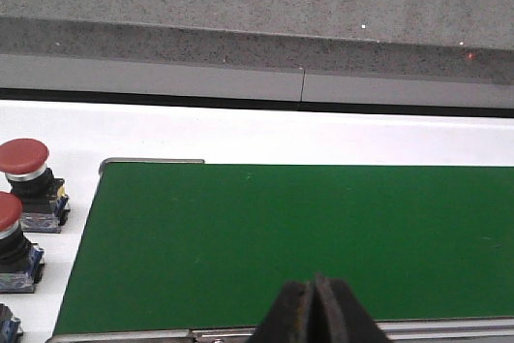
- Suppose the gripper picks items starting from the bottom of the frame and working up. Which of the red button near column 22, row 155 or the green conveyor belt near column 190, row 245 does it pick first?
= the green conveyor belt
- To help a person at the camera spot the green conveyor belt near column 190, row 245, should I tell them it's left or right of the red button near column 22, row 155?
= right
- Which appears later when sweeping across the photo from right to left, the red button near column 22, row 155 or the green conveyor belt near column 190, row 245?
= the red button
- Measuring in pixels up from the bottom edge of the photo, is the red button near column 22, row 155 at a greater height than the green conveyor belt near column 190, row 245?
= yes
